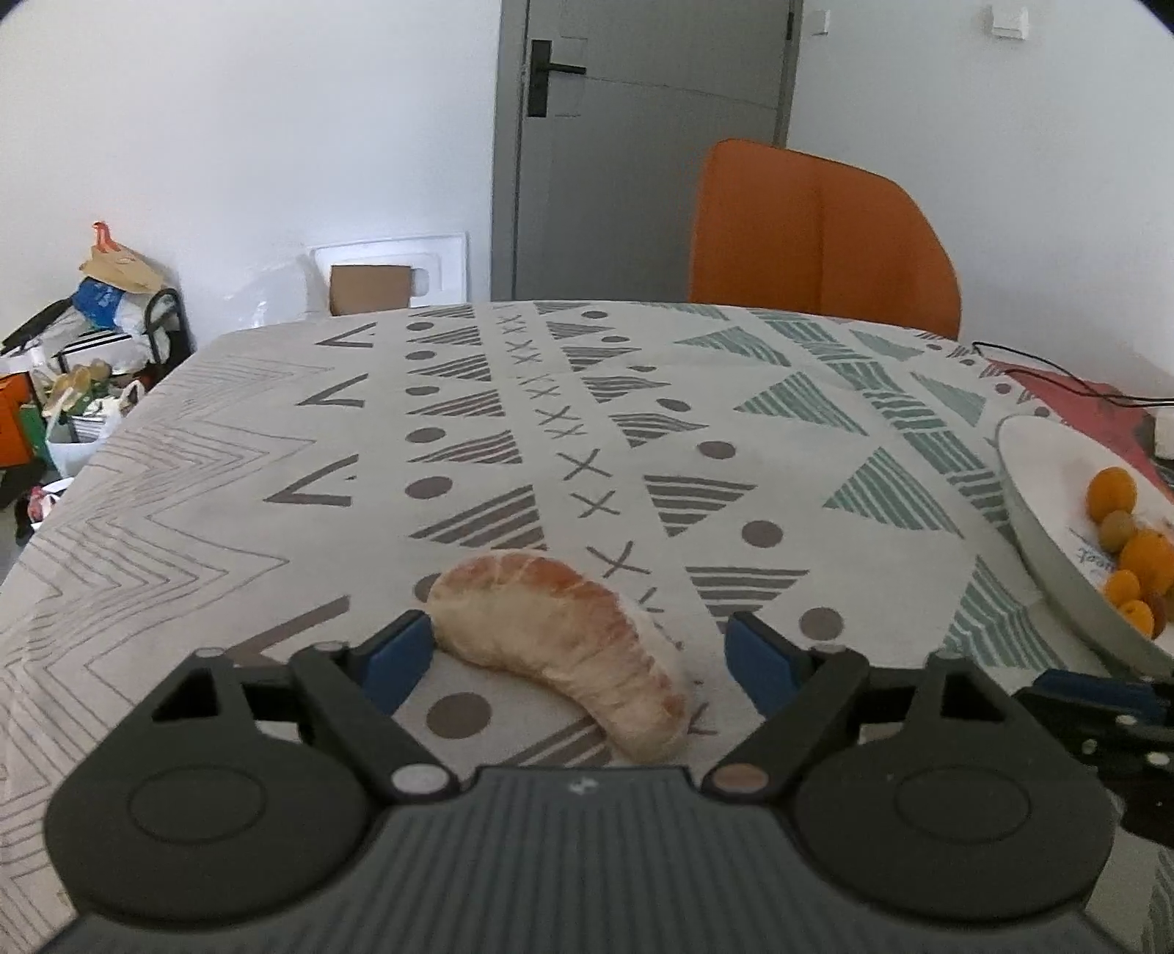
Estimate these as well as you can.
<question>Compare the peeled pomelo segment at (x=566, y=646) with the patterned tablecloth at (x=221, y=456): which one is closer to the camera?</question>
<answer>The peeled pomelo segment</answer>
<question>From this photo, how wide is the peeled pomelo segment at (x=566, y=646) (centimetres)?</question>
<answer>3.4 centimetres</answer>
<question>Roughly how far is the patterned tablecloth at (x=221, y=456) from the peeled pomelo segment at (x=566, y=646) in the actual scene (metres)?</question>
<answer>0.202 metres</answer>
